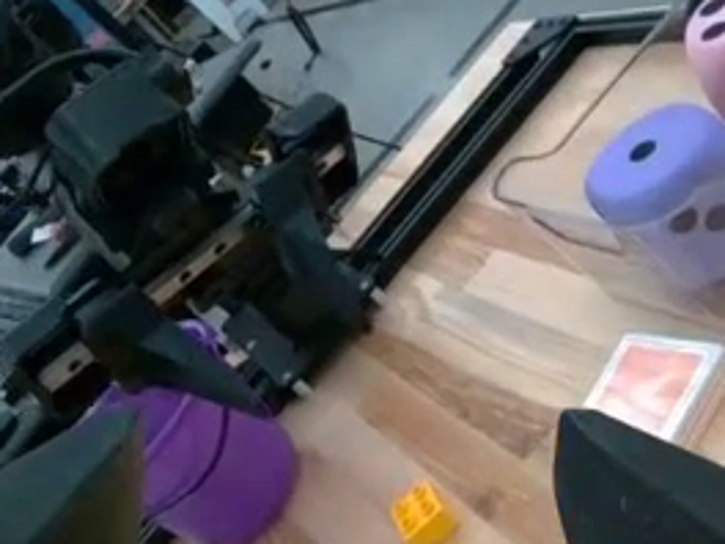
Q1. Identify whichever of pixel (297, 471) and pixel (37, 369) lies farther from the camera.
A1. pixel (297, 471)

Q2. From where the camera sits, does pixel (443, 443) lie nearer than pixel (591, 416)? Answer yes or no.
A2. no

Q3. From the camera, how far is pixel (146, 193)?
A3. approx. 0.377 m

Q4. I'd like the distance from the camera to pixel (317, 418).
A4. approx. 0.760 m

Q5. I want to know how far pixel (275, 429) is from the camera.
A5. approx. 0.704 m

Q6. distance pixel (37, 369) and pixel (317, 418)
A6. approx. 0.423 m

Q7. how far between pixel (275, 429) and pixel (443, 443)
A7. approx. 0.148 m

